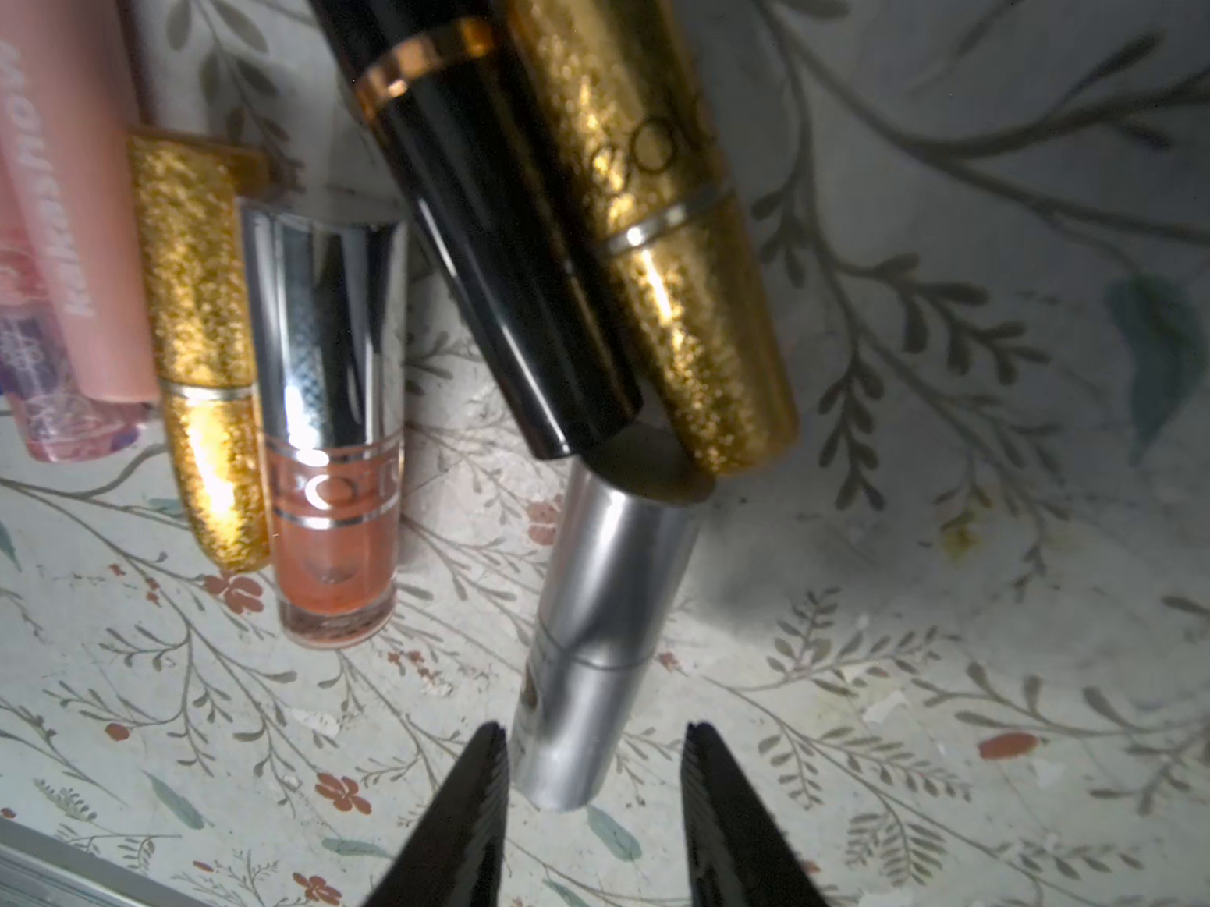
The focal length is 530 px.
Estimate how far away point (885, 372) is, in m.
0.082
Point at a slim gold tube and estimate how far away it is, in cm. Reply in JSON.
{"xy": [190, 175], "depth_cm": 7.3}
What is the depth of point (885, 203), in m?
0.073
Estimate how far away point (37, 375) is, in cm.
9.5
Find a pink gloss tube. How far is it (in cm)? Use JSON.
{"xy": [50, 61], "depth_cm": 7.3}
